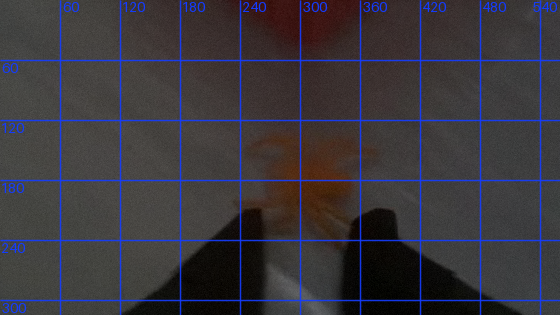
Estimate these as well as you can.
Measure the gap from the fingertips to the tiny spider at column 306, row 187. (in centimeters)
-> 1 cm
